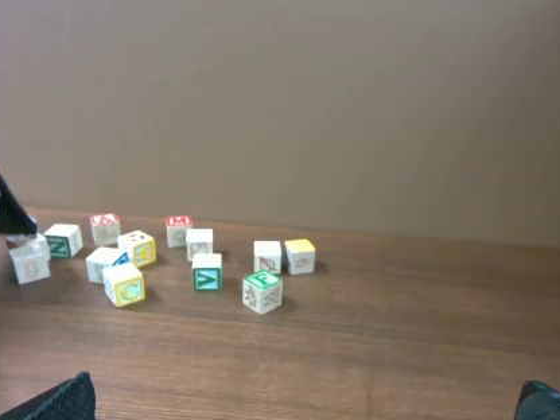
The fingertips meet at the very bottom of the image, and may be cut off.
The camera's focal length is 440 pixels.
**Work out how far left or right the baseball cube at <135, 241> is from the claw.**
left 8 inches

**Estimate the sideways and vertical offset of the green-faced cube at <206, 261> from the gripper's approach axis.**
left 4 inches and down 6 inches

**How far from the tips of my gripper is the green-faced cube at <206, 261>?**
15 inches

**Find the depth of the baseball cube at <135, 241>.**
19 inches

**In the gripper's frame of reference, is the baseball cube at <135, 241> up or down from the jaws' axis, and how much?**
down 5 inches

